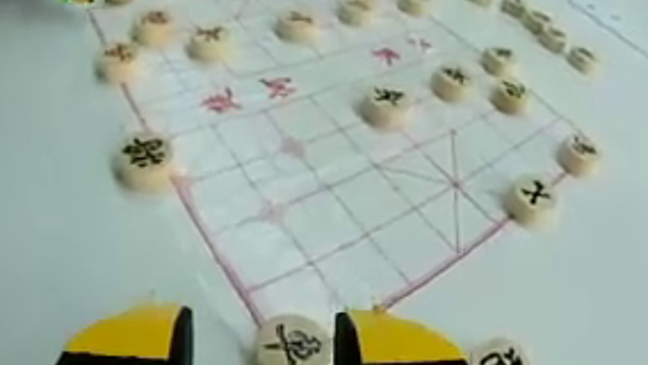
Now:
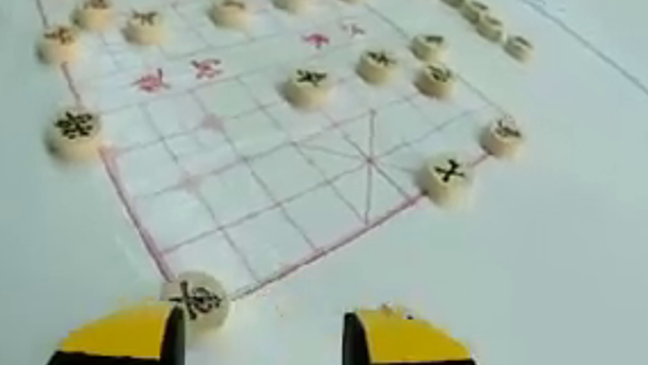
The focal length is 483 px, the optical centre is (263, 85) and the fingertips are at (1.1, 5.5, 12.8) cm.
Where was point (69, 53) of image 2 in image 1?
[129, 71]
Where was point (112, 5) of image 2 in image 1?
[172, 20]
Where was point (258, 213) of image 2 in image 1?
[348, 244]
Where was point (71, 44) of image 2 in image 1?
[131, 62]
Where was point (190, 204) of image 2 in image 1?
[274, 235]
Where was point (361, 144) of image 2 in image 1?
[445, 167]
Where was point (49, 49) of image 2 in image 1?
[108, 67]
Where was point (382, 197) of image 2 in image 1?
[469, 223]
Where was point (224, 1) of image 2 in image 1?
[291, 15]
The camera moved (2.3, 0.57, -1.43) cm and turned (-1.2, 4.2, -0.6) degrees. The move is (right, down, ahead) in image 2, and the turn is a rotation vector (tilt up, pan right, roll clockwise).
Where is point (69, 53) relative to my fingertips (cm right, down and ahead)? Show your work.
Same point in image 1: (129, 71)
Lens distortion: too large to triangulate
Depth ≈ 27.4 cm
Right of the camera ≈ -11.7 cm
Down from the camera ≈ -1.9 cm
From the fingertips = (right, down, depth) − fingertips = (-11.7, -1.9, 27.4) − (1.1, 5.5, 12.8) = (-12.8, -7.4, 14.6) cm
Between the fingers? no
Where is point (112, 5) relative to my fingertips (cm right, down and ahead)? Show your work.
Same point in image 1: (172, 20)
Lens distortion: too large to triangulate
Depth ≈ 31.1 cm
Right of the camera ≈ -10.1 cm
Down from the camera ≈ -5.4 cm
From the fingertips = (right, down, depth) − fingertips = (-10.1, -5.4, 31.1) − (1.1, 5.5, 12.8) = (-11.2, -10.9, 18.3) cm
Between the fingers? no
